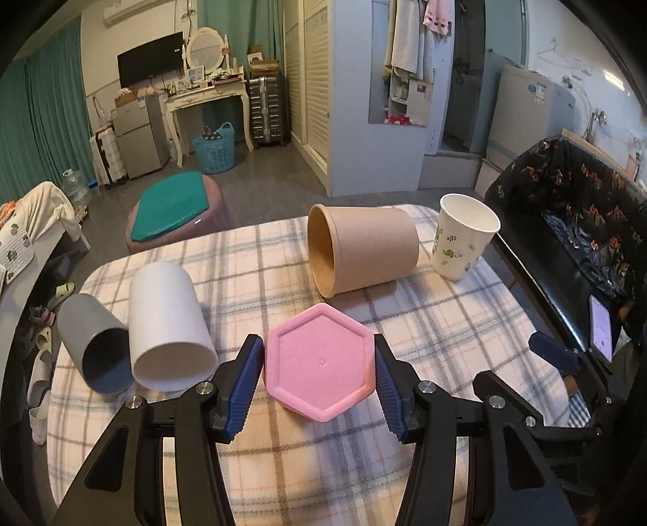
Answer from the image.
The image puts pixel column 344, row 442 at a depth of 154 millimeters.
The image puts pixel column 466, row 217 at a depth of 241 millimeters.
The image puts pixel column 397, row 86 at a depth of 969 millimeters.
